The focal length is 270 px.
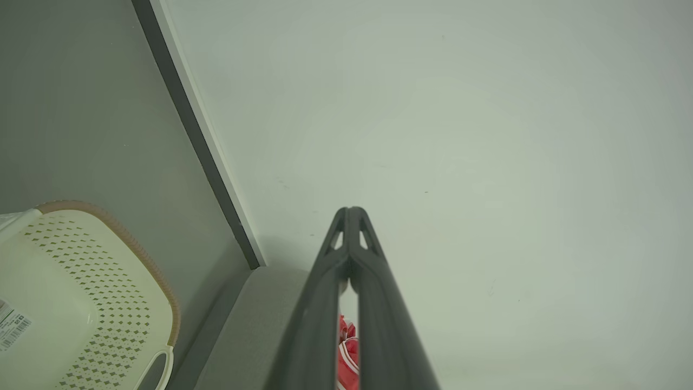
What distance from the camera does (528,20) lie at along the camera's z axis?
473 mm

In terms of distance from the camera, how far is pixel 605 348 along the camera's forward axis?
0.91m

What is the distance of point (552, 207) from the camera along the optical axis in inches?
26.95

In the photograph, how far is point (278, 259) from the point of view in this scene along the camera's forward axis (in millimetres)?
870

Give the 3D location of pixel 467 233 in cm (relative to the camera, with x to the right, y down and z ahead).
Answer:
(34.1, 7.6, 75.8)

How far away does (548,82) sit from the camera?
1.731 ft

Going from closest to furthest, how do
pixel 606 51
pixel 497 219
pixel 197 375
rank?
pixel 606 51 < pixel 197 375 < pixel 497 219

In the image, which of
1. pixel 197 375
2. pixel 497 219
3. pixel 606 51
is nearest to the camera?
pixel 606 51

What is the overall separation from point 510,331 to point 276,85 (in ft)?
3.70

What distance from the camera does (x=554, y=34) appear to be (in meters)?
0.48

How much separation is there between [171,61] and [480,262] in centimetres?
97.3

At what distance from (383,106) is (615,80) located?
481mm

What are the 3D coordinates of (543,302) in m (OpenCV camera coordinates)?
(0.650, 0.321, 0.860)

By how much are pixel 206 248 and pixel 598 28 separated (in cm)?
102.3

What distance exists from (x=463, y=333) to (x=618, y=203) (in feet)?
2.20

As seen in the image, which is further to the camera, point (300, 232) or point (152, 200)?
point (300, 232)

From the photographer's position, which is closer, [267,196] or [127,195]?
[127,195]

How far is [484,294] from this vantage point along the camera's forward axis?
0.89 meters

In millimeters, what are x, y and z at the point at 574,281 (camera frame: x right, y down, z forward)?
(711, 236, 806)

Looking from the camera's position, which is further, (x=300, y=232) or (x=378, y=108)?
(x=300, y=232)

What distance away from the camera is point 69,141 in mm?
401

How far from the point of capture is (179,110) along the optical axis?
605 millimetres

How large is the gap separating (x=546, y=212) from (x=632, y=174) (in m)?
0.20
